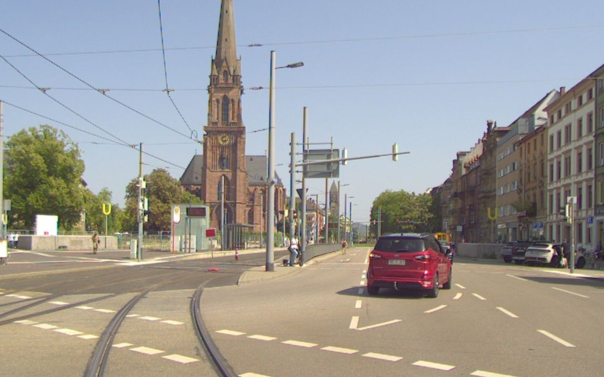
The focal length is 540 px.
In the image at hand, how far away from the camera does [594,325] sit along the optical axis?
946 cm

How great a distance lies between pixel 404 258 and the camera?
13519 millimetres

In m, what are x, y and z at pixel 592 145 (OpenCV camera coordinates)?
(27.02, -3.71, 55.31)

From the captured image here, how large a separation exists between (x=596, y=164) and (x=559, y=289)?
145 ft

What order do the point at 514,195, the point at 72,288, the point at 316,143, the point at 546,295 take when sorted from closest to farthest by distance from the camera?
the point at 72,288, the point at 546,295, the point at 316,143, the point at 514,195

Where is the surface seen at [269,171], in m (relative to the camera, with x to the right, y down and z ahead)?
(-1.42, -0.69, 23.01)

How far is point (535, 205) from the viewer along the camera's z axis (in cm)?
7162

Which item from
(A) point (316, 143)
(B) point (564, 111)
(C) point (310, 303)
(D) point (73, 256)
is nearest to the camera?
(C) point (310, 303)

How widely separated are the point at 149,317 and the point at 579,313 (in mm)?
8009

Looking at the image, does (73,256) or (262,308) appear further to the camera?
(73,256)

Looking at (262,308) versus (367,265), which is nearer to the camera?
(262,308)

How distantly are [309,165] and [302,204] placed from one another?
3.63 meters

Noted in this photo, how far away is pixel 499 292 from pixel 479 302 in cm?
233

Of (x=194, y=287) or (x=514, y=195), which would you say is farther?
(x=514, y=195)

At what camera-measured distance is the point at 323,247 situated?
1919 inches

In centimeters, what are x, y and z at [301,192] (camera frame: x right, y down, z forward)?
(-11, 23, 3315)

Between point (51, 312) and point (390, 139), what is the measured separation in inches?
916

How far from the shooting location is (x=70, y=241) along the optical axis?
164ft

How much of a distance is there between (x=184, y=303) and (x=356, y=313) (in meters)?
3.47

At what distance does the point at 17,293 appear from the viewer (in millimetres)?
11340

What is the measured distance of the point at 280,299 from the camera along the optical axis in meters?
11.7

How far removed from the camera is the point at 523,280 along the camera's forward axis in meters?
17.9

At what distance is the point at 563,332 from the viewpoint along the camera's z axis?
334 inches
